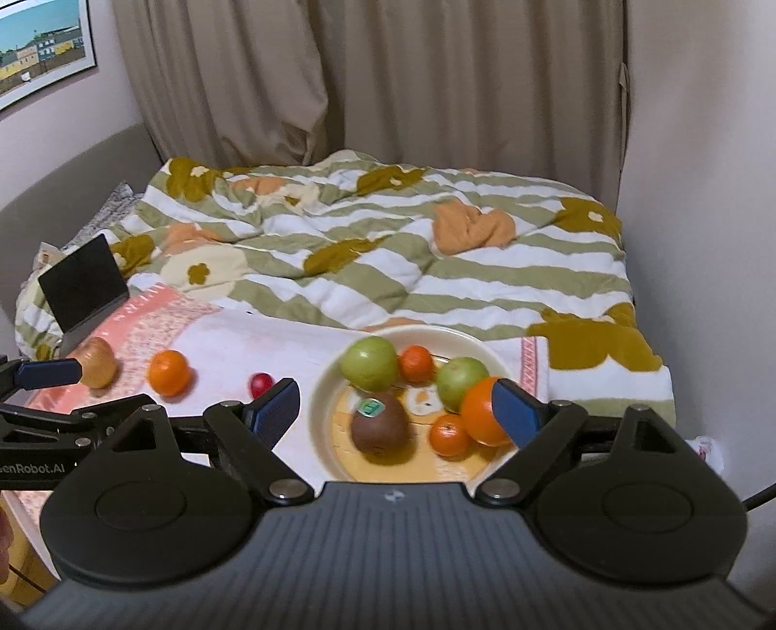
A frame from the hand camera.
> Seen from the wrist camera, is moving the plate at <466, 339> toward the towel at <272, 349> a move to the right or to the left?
left
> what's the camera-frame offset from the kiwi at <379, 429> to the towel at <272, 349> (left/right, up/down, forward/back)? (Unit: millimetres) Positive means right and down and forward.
-137, -46, 139
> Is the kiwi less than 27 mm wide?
no
